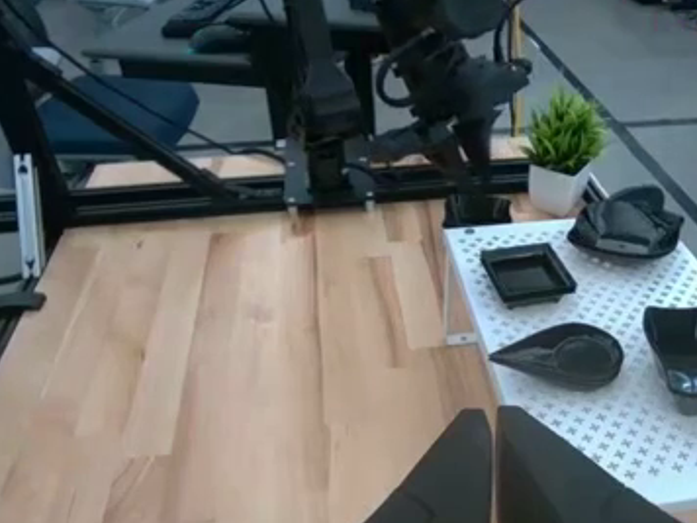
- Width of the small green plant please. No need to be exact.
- 99 mm
